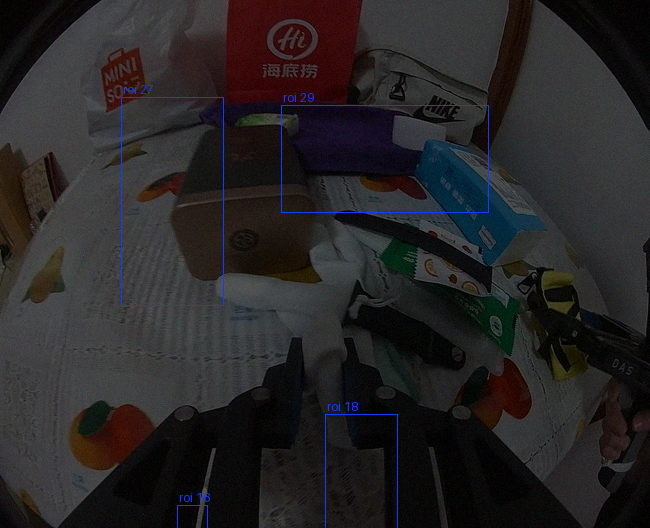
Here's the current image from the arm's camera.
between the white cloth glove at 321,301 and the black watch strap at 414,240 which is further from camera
The black watch strap

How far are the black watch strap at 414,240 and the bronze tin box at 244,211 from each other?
116 millimetres

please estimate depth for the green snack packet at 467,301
149 millimetres

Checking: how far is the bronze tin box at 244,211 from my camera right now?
123 millimetres

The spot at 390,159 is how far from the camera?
250 millimetres

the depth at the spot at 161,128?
293 millimetres

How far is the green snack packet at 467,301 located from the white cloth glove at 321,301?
101 millimetres

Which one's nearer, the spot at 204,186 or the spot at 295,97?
The spot at 204,186

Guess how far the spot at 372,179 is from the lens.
260 millimetres

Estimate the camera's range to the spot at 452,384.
133 millimetres

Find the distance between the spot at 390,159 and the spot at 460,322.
196 millimetres

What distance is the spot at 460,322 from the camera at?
146 millimetres

